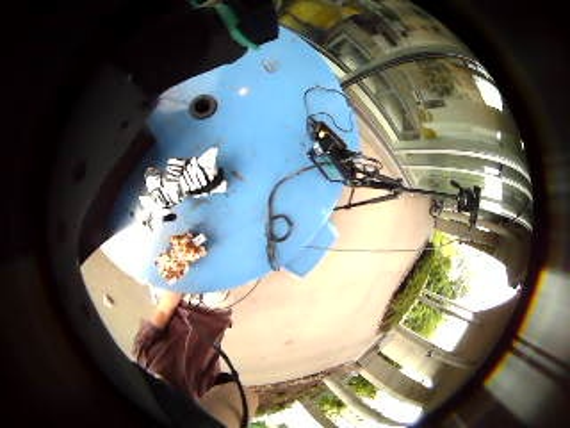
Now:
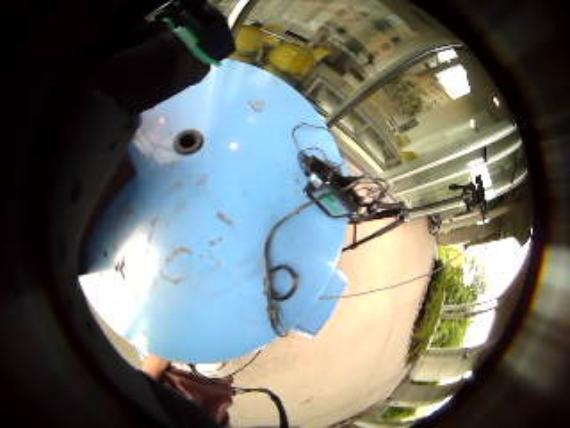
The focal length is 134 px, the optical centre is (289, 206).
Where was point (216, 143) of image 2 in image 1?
[230, 107]
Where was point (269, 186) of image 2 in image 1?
[276, 147]
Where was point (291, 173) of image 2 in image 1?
[298, 136]
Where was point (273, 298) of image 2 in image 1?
[271, 239]
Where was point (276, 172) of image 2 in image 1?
[284, 134]
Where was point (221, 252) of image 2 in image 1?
[233, 202]
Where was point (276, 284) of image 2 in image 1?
[275, 229]
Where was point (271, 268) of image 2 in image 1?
[272, 216]
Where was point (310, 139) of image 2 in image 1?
[322, 103]
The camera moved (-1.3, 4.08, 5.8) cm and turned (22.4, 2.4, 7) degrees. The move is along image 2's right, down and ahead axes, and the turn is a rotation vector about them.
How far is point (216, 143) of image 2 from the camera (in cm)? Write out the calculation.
In image 1: (230, 107)
Lens distortion: too large to triangulate
Estimated depth ≈ 28.6 cm
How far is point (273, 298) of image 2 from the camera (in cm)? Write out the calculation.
In image 1: (271, 239)
Lens distortion: too large to triangulate
Estimated depth ≈ 26.7 cm
